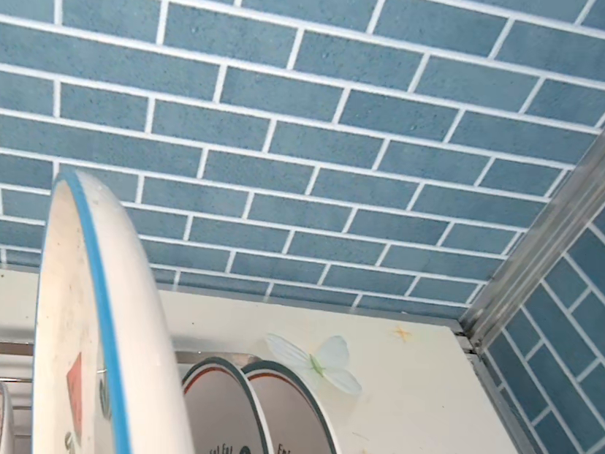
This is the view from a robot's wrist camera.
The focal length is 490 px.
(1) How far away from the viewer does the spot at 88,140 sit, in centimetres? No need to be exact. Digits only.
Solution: 49
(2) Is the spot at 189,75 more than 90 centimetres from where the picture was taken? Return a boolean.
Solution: False
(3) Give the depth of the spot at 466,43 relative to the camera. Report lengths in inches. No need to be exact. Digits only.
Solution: 21
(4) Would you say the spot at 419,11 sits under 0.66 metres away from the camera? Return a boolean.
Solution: True
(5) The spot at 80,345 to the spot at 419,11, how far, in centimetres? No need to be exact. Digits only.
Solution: 44
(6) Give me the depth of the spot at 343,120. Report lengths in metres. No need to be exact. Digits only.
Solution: 0.55
